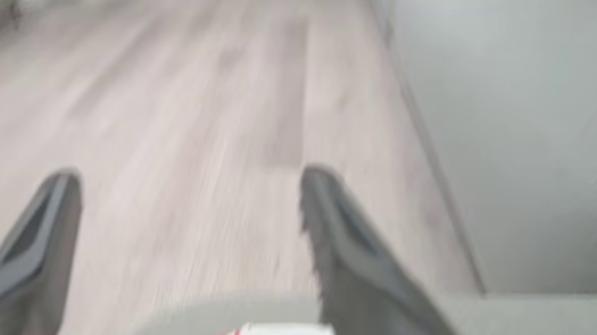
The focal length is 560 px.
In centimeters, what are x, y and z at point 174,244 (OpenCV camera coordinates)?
(-23.6, 14.8, 104.7)

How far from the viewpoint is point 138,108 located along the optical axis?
5.293 ft

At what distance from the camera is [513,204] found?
2.262 ft

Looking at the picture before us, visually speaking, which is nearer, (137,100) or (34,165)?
(34,165)

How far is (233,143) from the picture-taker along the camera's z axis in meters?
1.390

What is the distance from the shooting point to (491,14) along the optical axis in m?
0.991

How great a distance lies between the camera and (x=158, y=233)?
1.080 m

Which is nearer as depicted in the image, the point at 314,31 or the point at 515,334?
the point at 515,334

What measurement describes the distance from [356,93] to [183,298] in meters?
0.889

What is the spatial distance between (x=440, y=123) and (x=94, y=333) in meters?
0.676

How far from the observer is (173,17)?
247.5cm

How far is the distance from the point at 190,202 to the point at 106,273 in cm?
25.4

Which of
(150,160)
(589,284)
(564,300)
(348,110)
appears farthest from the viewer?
(348,110)

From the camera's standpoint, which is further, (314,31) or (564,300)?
(314,31)

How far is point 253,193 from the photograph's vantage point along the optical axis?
46.99 inches

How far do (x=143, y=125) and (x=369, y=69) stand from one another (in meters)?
0.715

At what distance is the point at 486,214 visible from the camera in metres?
0.765

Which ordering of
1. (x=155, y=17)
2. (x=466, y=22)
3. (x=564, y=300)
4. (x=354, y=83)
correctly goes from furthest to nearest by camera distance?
1. (x=155, y=17)
2. (x=354, y=83)
3. (x=466, y=22)
4. (x=564, y=300)

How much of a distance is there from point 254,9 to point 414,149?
56.02 inches

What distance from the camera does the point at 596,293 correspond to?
0.586 m

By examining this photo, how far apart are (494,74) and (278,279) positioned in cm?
45.9

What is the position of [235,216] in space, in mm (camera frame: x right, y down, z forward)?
(-127, 98, 1121)

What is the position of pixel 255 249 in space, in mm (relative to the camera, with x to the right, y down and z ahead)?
(-81, 150, 1032)
